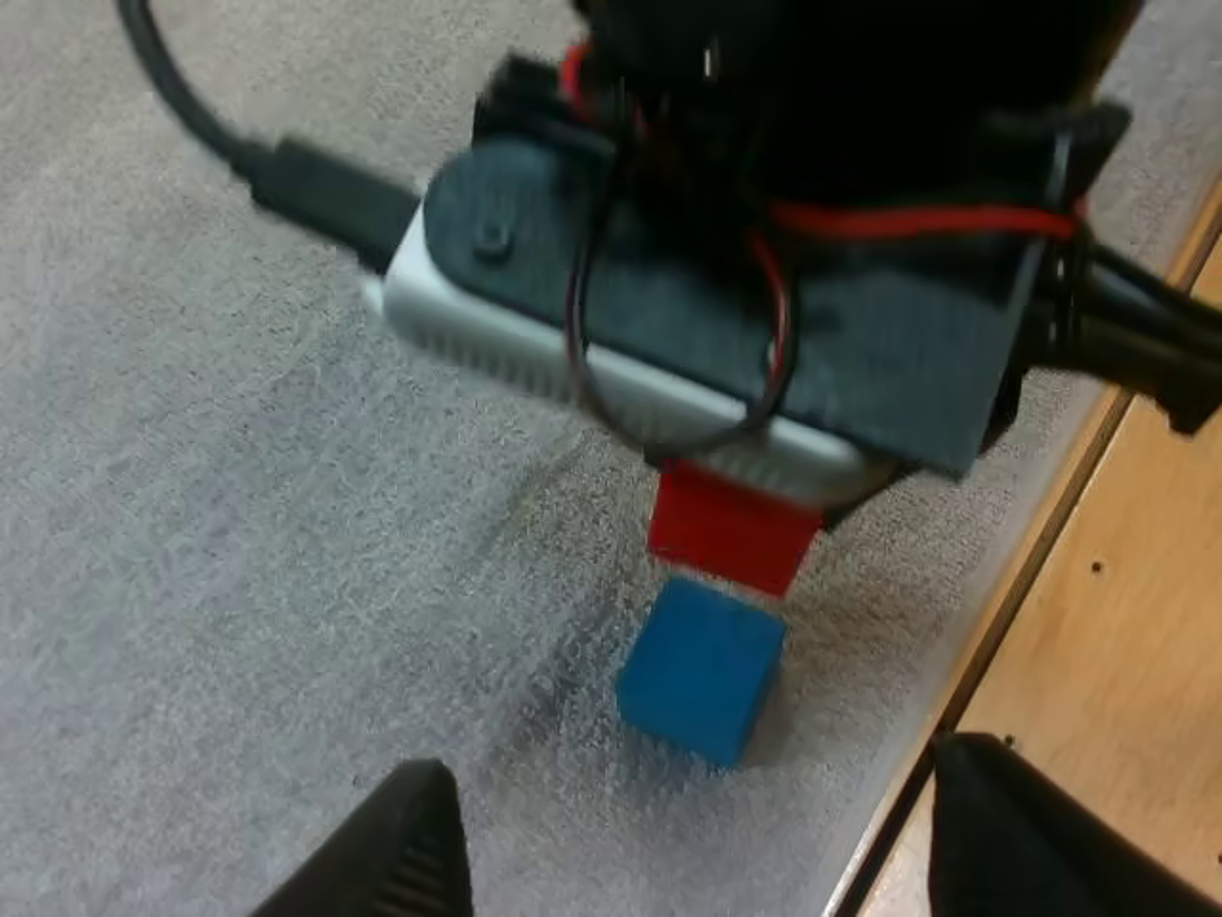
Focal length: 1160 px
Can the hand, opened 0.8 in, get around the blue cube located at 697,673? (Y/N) N
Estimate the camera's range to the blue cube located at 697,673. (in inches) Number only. 13.5
